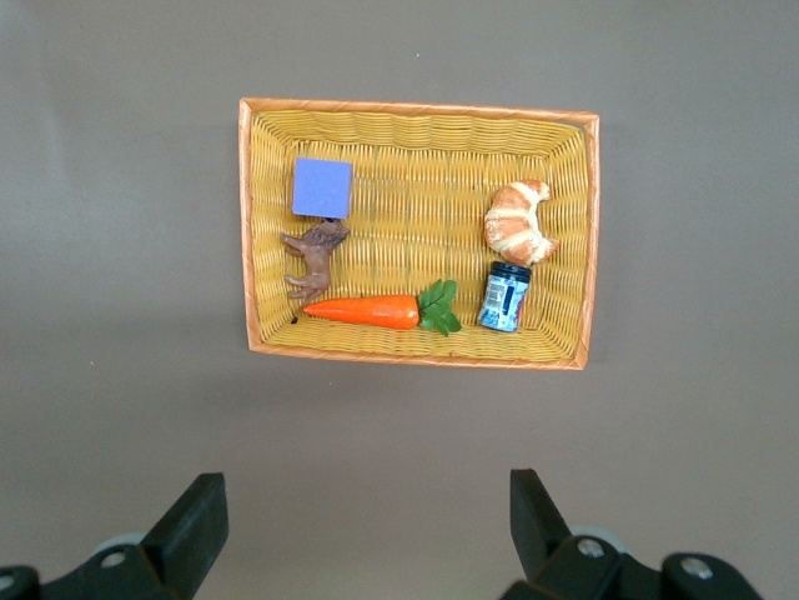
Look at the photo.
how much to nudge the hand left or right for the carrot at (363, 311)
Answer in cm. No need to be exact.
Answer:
3 cm left
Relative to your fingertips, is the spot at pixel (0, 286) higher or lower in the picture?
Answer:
Higher
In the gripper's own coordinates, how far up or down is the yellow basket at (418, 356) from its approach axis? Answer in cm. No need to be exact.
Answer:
5 cm down
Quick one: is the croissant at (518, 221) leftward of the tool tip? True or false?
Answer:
False
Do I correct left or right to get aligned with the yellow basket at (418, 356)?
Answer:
Right
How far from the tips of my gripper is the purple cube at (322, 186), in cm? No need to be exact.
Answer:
42 cm
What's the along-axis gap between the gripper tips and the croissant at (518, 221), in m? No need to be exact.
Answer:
0.40 m
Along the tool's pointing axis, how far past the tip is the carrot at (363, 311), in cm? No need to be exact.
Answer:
43 cm
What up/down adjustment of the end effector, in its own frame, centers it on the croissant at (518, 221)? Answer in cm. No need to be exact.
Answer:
11 cm up
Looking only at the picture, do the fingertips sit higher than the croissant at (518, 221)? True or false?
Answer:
False
